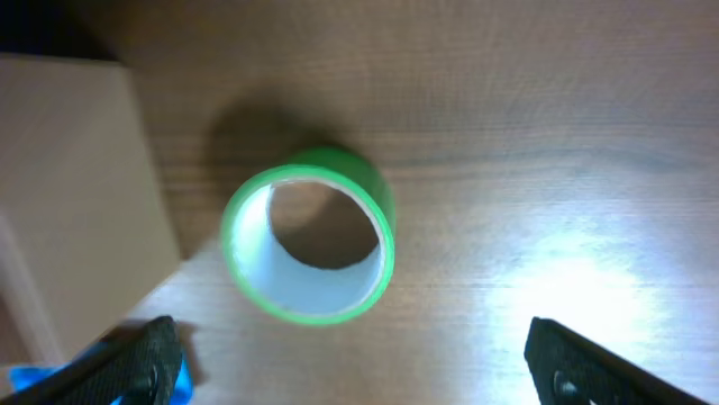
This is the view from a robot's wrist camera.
Operator: distance camera the spot at (621,190)
Give it in centimetres. Use a full sentence.
Robot: From where the picture was taken, the spot at (621,190) is about 19.9 cm away.
Operator: Need the closer of the spot at (388,252) and the spot at (98,61) to the camera. Use a full sentence.
Robot: When the spot at (388,252) and the spot at (98,61) are compared by distance to the camera, the closer is the spot at (388,252).
Operator: At what distance from the camera does the spot at (51,73) appear? Give it in centimetres. Use a full sentence.
Robot: From where the picture was taken, the spot at (51,73) is about 16.4 cm away.
Operator: Need depth of the spot at (425,187) from the camera. Give it in centimetres. Use a full sentence.
Robot: In this image, the depth of the spot at (425,187) is roughly 21.2 cm.
Operator: Quick sanity check: the spot at (445,82) more than 31 cm out from the camera?
Robot: Nope
Operator: Quick one: depth of the spot at (484,97)? Give it in centimetres. Use a full sentence.
Robot: The spot at (484,97) is at a depth of 19.2 cm.
Operator: Judging from the image, how far is the spot at (98,61) from the spot at (445,82)? Give it in centimetres. Use a full sentence.
Robot: From the spot at (98,61) to the spot at (445,82) it is 19.8 cm.
